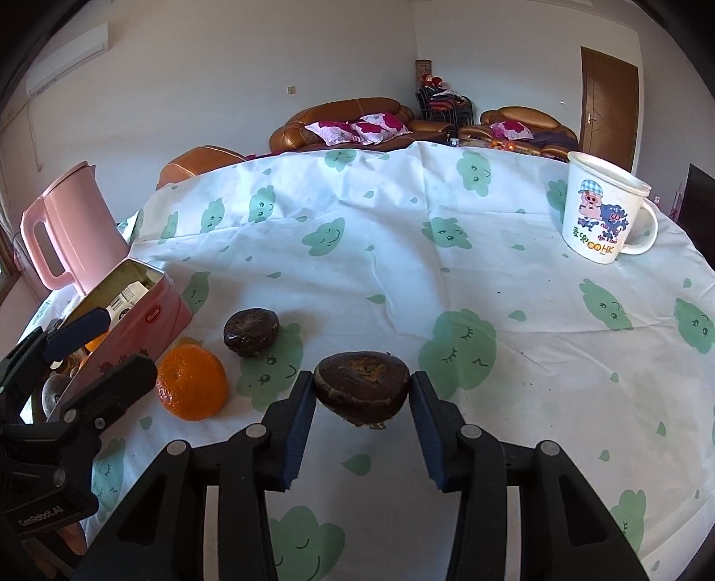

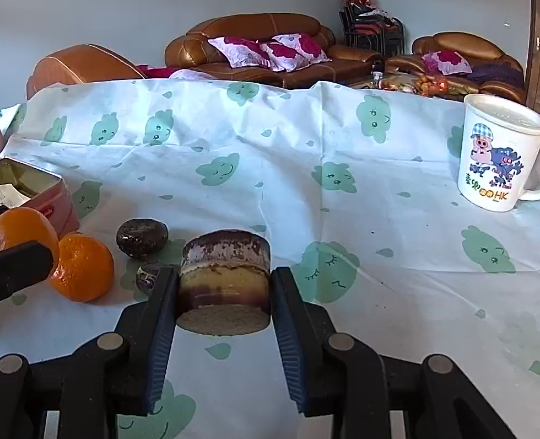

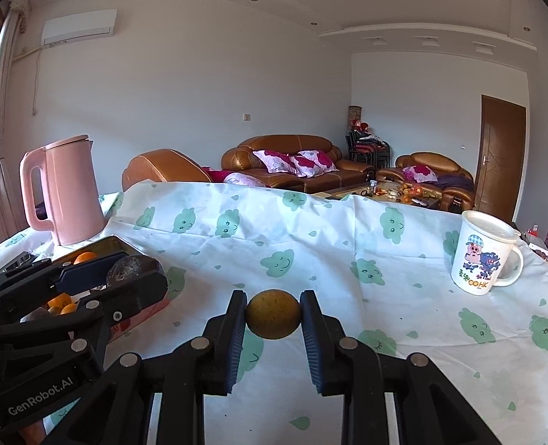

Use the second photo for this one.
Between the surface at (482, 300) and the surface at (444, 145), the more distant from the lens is the surface at (444, 145).
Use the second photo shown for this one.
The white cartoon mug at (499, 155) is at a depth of 26.1 centimetres.
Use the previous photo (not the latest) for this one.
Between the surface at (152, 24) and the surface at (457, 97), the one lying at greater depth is the surface at (152, 24).
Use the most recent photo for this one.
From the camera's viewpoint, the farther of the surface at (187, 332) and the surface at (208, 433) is the surface at (187, 332).
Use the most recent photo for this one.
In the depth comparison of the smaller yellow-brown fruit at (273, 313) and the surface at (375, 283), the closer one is the smaller yellow-brown fruit at (273, 313).
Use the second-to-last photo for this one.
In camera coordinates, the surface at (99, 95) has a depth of 46.6 centimetres.
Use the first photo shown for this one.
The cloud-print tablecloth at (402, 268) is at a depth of 21.3 centimetres.
